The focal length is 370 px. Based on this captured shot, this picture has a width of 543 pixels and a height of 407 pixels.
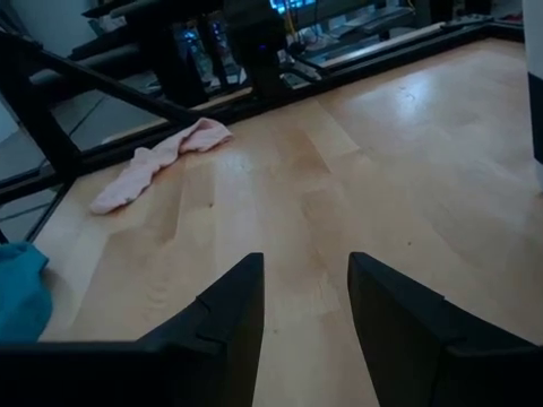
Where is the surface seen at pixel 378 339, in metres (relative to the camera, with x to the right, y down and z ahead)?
(0.024, 0.031, 0.083)

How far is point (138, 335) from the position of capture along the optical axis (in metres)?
0.276

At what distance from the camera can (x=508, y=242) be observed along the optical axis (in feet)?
0.813

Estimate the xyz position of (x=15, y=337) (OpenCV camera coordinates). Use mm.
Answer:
(-207, 108, 293)

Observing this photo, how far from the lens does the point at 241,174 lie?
444 mm

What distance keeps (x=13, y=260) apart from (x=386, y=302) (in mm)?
421

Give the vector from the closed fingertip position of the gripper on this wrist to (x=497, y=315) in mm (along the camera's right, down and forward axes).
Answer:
(118, 45, 98)

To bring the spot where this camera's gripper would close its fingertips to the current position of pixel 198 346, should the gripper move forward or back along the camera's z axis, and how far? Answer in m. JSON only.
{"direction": "back", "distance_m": 0.053}

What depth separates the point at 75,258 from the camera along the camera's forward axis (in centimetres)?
39.6

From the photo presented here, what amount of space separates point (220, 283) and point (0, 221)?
71.5cm

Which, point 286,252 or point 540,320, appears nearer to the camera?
point 540,320

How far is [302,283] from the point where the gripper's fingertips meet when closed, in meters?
0.168

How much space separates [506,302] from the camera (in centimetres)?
21.3

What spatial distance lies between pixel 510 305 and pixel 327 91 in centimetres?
46.8

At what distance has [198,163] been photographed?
50.9 centimetres

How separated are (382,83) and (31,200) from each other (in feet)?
2.011

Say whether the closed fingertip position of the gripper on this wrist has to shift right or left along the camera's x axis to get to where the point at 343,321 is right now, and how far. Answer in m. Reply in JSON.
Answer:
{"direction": "right", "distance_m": 0.036}

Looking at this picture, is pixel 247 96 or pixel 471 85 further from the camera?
pixel 247 96

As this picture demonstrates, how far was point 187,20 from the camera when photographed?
35.06 inches

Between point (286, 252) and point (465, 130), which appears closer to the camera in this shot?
point (286, 252)

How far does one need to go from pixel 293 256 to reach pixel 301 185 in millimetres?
105

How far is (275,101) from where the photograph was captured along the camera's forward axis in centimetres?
59.7

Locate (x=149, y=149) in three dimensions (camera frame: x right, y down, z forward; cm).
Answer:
(-19.0, -8.4, 57.1)

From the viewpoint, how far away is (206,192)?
0.431 m

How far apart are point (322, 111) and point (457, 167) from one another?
0.251m

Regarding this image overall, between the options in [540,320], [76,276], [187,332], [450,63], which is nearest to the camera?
[187,332]

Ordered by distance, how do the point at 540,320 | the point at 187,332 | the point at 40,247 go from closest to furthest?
the point at 187,332 < the point at 540,320 < the point at 40,247
